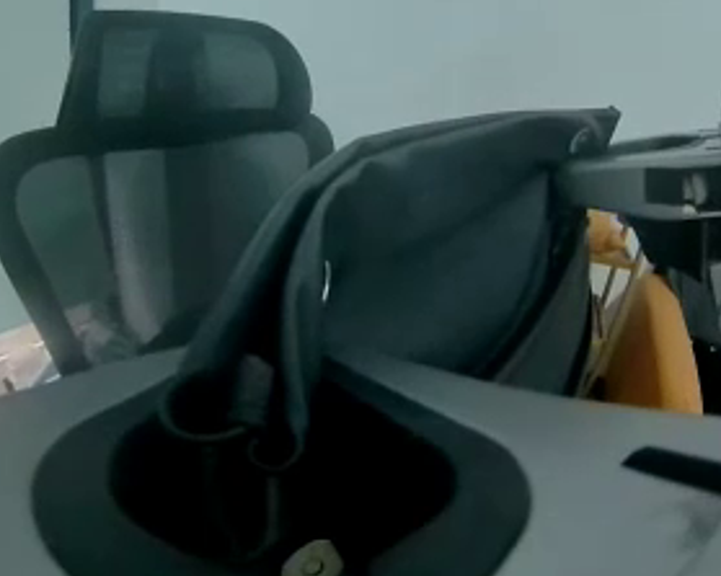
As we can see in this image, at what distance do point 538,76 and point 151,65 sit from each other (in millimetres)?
1306

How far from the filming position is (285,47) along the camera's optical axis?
478 millimetres

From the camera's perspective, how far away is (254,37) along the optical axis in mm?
453

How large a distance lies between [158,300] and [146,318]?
0.111ft

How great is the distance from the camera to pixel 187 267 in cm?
59.0

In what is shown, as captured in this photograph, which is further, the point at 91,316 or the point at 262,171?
the point at 262,171

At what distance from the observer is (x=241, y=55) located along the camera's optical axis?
17.92 inches

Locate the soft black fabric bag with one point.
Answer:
(456, 238)

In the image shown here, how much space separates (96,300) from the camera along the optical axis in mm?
475

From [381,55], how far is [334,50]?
26.6 centimetres

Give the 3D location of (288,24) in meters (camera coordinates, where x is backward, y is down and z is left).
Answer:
(-0.676, -0.543, 0.134)

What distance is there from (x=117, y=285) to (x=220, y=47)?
37.5 centimetres

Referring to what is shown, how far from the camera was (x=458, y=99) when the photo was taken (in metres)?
1.365

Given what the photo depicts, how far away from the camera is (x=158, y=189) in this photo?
1.698 ft

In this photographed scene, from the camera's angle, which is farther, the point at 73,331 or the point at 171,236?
the point at 171,236

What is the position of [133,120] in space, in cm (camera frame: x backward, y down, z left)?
(-42.3, -21.0, 29.9)

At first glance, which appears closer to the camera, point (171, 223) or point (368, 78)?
point (171, 223)

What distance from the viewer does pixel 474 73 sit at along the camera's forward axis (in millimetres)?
1293
